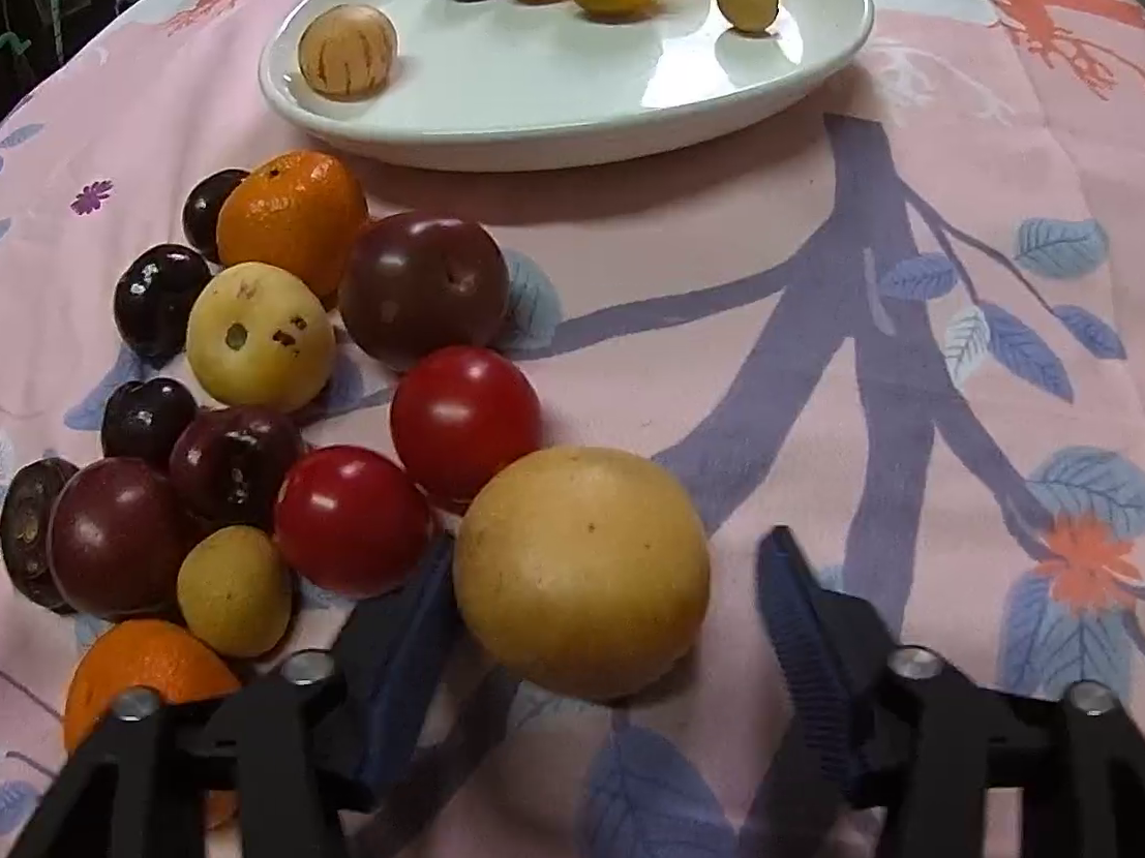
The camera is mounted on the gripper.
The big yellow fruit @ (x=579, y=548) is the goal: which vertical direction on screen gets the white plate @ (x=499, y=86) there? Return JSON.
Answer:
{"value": "down"}
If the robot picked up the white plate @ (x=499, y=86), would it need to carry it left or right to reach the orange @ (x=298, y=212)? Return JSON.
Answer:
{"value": "left"}
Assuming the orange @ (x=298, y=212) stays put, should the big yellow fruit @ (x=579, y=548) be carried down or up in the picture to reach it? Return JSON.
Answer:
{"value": "up"}
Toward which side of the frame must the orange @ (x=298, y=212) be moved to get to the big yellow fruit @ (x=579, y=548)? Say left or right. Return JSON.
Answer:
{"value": "right"}
